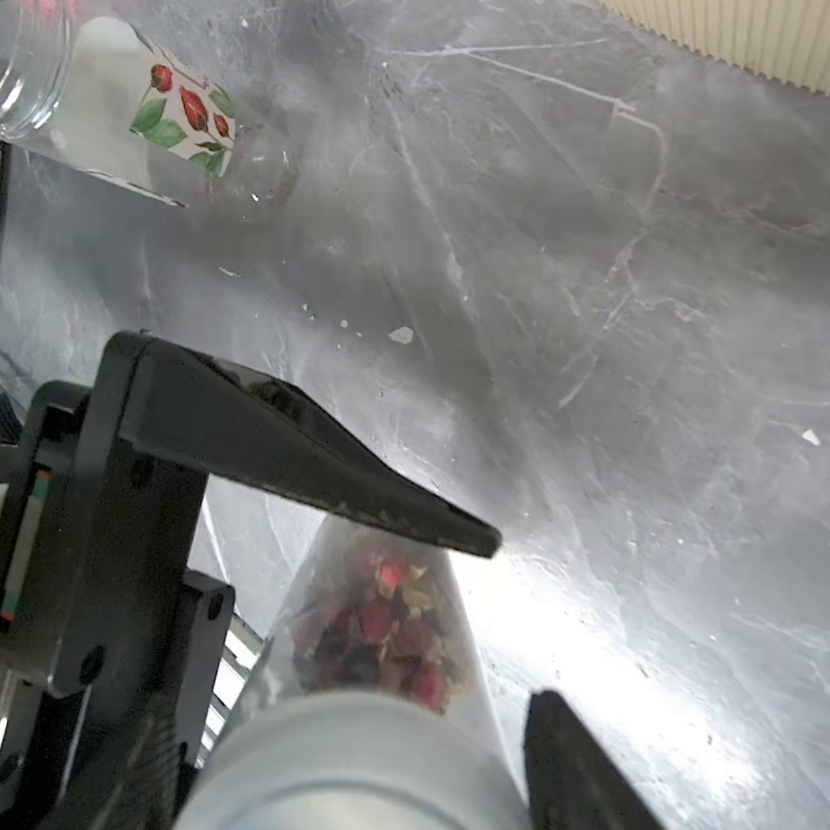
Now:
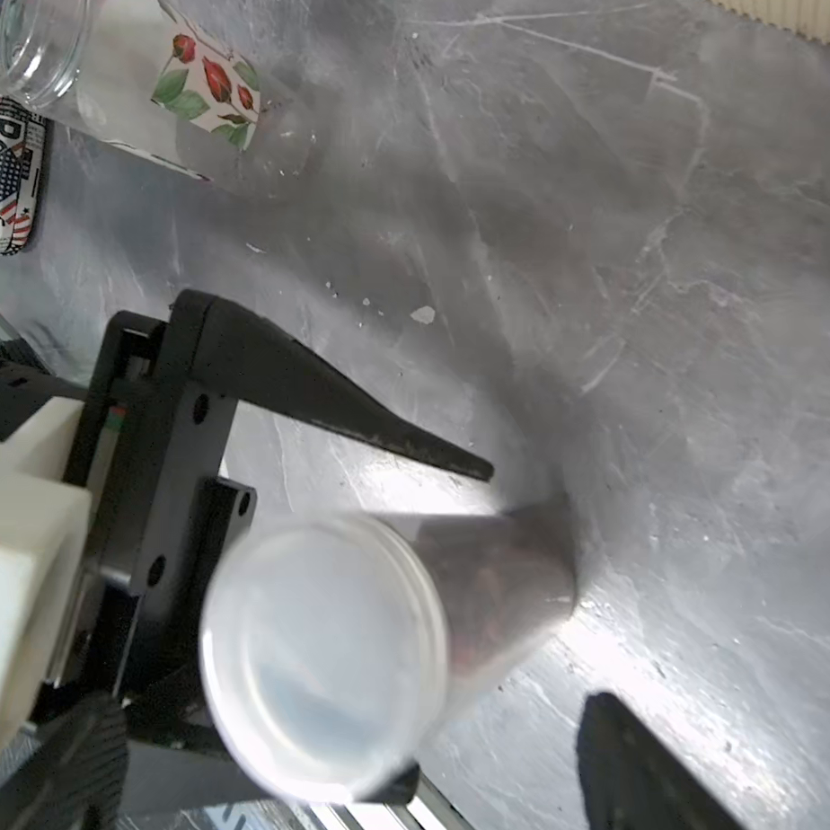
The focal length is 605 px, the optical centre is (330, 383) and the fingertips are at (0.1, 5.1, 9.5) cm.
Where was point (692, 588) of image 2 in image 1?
[670, 590]
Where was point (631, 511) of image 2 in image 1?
[609, 519]
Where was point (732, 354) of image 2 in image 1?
[698, 366]
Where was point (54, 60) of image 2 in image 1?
[33, 93]
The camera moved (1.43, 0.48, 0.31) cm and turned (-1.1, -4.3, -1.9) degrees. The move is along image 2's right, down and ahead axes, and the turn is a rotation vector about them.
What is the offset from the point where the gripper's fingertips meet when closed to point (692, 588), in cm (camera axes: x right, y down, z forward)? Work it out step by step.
In image 1: (670, 590)
Lens distortion: small
With the camera's turn undone = (670, 590) rotated by (1.1, 4.3, 1.9) degrees = (723, 599)
Parallax in x = 723 - 692 = 31 px
Pixels from centre = 723 - 330 = 393 px
Depth = (focal length · move right - pixels from centre · move ahead) / parallax = (605 · 1.43 - 393 · 0.31) / 31 = (865.15 - 121.83) / 31 = 743.32 / 31 = 24.0 cm
Right of the camera ≈ 14.3 cm
Down from the camera ≈ 7.6 cm
From the fingertips = (right, down, depth) - fingertips = (14.3, 7.6, 24.0) - (0.1, 5.1, 9.5) = (14.2, 2.5, 14.5) cm
If I closed now, would that point be between the fingertips? no
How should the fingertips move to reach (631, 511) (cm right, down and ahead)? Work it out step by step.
In image 1: (609, 519)
Lens distortion: small
With the camera's turn undone = (609, 519) rotated by (1.1, 4.3, 1.9) degrees = (660, 522)
Parallax in x = 660 - 631 = 29 px
Pixels from centre = 660 - 330 = 330 px
Depth = (focal length · move right - pixels from centre · move ahead) / parallax = (605 · 1.43 - 330 · 0.31) / 29 = (865.15 - 102.3) / 29 = 762.85 / 29 = 26.3 cm
Right of the camera ≈ 13.0 cm
Down from the camera ≈ 5.2 cm
From the fingertips = (right, down, depth) - fingertips = (13.0, 5.2, 26.3) - (0.1, 5.1, 9.5) = (12.9, 0.1, 16.8) cm
If I closed now, would that point be between the fingertips? no
